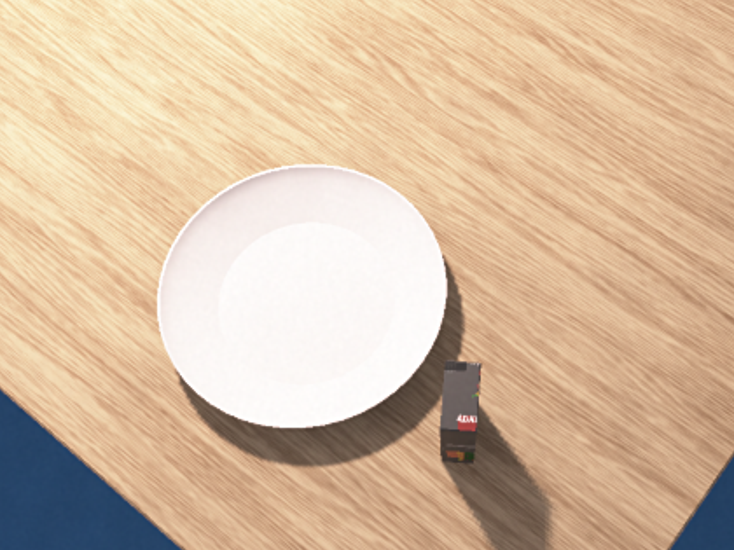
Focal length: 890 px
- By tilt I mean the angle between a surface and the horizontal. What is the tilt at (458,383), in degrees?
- 0°.
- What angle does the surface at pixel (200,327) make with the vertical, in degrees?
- 63°.
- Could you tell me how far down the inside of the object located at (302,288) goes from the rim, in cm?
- 2.3 cm.
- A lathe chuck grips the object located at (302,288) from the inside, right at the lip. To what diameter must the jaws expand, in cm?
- 20.5 cm.
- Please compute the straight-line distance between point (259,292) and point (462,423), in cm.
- 21.1 cm.
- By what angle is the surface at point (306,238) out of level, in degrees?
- 0°.
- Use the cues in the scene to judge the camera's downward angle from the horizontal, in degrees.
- 64°.
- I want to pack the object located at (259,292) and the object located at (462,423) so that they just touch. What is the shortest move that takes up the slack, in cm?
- 2.5 cm.
